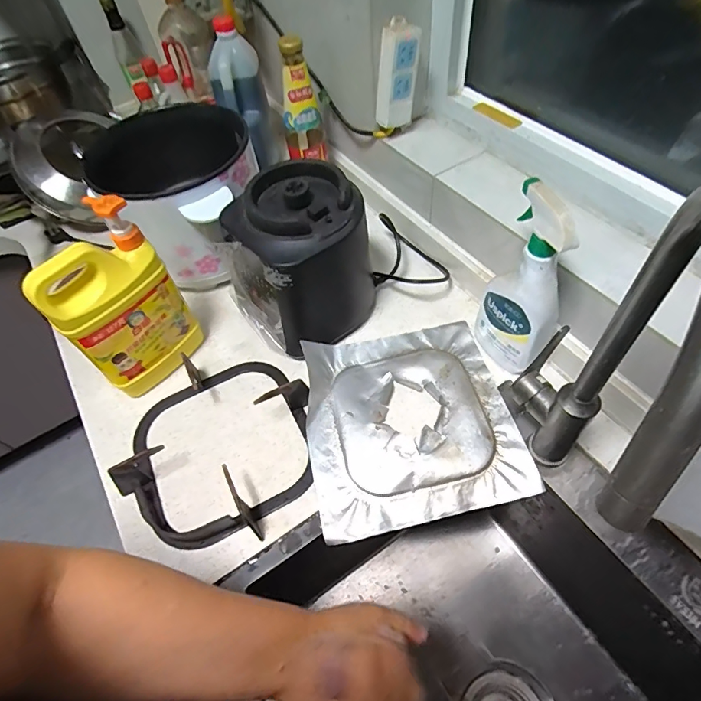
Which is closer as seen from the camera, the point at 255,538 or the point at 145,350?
the point at 255,538

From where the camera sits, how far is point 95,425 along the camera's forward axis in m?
0.632

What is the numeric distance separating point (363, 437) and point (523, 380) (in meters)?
0.204

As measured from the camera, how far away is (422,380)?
614mm

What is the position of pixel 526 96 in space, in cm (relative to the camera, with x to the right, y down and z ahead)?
(33.8, -48.8, 85.1)

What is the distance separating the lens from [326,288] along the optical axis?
581mm

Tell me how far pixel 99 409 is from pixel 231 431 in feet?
0.709

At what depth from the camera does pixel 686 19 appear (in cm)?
77.9

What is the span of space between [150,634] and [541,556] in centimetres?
56.3

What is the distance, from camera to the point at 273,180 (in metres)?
0.588

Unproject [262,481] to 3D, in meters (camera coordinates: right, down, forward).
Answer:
(-0.109, 0.164, 0.554)

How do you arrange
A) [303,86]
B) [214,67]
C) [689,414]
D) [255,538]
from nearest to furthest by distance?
1. [689,414]
2. [255,538]
3. [303,86]
4. [214,67]

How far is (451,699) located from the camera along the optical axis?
0.593m

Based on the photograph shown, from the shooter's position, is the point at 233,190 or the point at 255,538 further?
the point at 233,190

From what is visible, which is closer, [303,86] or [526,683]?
[526,683]

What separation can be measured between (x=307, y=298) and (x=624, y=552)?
464 mm

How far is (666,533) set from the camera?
0.491 m

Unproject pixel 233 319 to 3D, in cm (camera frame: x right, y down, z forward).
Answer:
(-18.9, -5.0, 71.5)

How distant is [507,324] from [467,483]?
0.206m

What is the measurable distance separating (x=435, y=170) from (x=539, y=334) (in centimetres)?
30.8

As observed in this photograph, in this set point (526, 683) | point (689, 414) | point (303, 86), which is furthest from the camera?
point (303, 86)

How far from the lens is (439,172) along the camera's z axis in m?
0.680

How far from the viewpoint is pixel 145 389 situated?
0.641 meters
